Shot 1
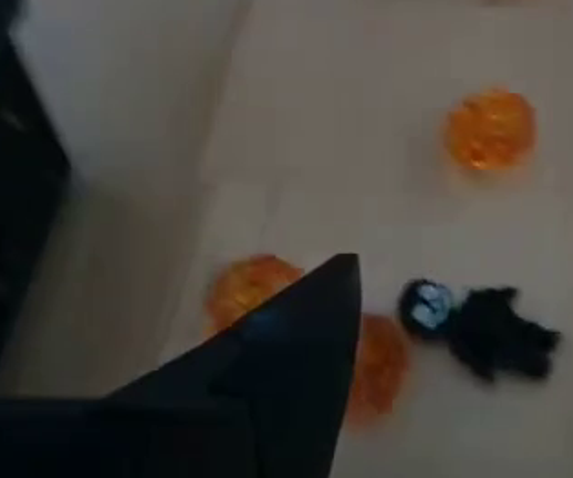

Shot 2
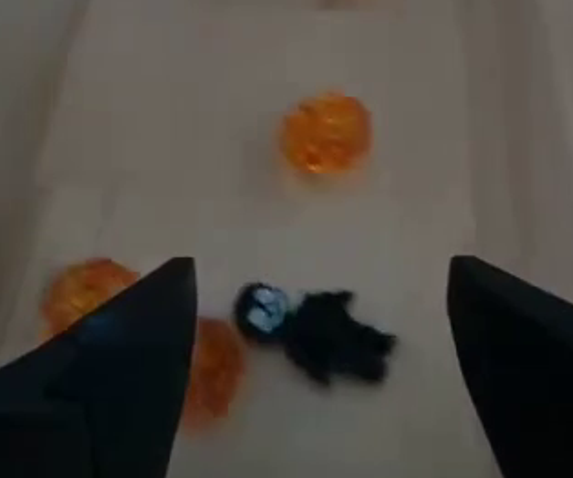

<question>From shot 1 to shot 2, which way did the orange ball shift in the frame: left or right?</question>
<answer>left</answer>
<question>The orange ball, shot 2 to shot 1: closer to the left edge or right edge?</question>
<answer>right edge</answer>
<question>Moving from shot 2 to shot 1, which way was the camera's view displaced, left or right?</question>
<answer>left</answer>
